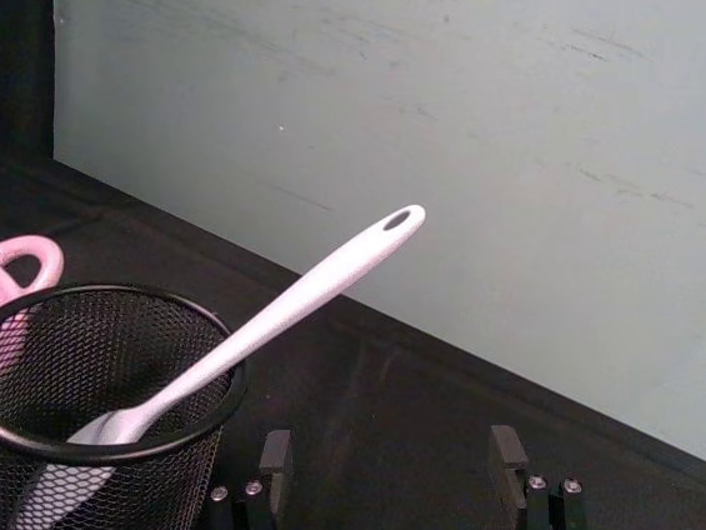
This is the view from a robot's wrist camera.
Operator: the camera and the spoon at (294, 300) more than 0.31 metres apart?
Robot: No.
Operator: How long would a straight line from the spoon at (294, 300) to the spot at pixel (627, 348) be? Report lengths in m. Roughly is fine. Just the number.
Robot: 0.66
Operator: How far into the scene is the spot at pixel (395, 94), counting from the camera? Report lengths in m. Roughly is fine. Just the number.
Robot: 0.66
Operator: Not the pixel distance, the real one: how far is the spot at pixel (395, 94) from the spot at pixel (607, 426)? Report lengths in m. Roughly is fine. Just the number.
Robot: 0.48
